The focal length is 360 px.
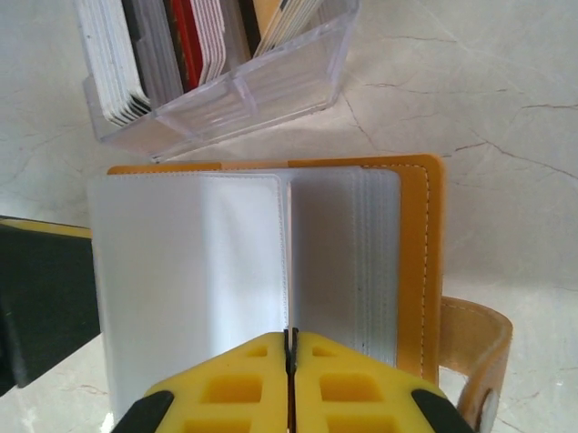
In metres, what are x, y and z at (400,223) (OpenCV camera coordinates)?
(0.032, 0.002, 0.104)

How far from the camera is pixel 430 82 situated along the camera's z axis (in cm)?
12.7

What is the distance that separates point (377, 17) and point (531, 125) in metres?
0.065

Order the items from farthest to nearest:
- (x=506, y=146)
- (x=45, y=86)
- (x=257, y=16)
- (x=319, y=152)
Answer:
(x=45, y=86)
(x=319, y=152)
(x=506, y=146)
(x=257, y=16)

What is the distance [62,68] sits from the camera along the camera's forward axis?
0.621 ft

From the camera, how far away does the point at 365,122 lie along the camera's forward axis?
137mm

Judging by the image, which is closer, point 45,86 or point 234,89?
point 234,89

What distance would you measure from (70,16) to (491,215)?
21.8 cm

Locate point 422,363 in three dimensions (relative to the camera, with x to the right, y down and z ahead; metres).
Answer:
(0.040, 0.044, 0.107)

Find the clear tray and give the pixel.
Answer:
[271,85]

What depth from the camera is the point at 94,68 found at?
109 mm

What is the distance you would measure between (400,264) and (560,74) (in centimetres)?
8.0

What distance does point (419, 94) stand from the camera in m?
0.129

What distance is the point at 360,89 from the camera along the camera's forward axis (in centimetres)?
13.6

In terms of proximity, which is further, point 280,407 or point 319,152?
point 319,152

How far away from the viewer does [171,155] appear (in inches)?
6.67

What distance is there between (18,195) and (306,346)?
8.67 inches

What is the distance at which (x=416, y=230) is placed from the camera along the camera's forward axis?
10.3cm
